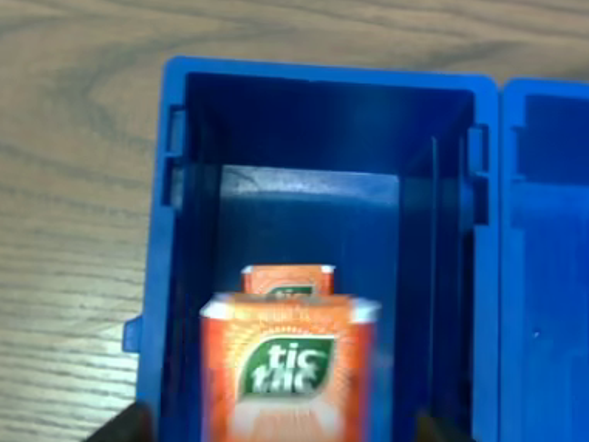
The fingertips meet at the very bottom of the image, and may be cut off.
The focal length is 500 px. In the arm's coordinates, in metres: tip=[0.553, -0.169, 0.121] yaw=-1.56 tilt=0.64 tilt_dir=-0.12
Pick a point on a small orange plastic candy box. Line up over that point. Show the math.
Small orange plastic candy box: at (288, 397)
Going straight down, the gripper lands at: (272, 423)
Error right in the picture ≈ 0.004 m
Error up in the picture ≈ 0.006 m
Picture right, in the arm's axes = (cos(yaw), sin(yaw)) = (cos(-1.56), sin(-1.56)) = (0.011, -1.000)
Picture up, in the arm's axes = (-sin(yaw), cos(yaw)) = (1.000, 0.011)
Move = error right * picture right + error up * picture up = 0.004 * (0.011, -1.000) + 0.006 * (1.000, 0.011) = (0.006, -0.004) m
New position = tip + move = (0.553, -0.169) + (0.006, -0.004) = (0.559, -0.173) m
Distance to move = sqrt(0.006^2 + (-0.004)^2) = 0.007 m
Lined up before moving (within 0.02 m)? 0.007 < 0.02, so yes
